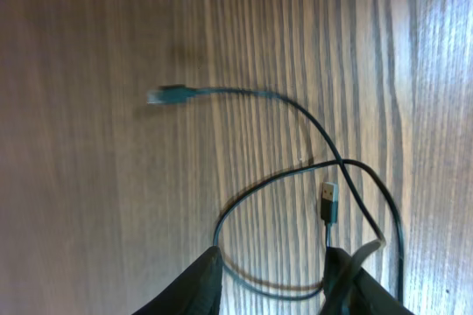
Q: Is the small plug seen at (172, 94) less than 25 cm from where the fingers end? Return JSON.
A: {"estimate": true}
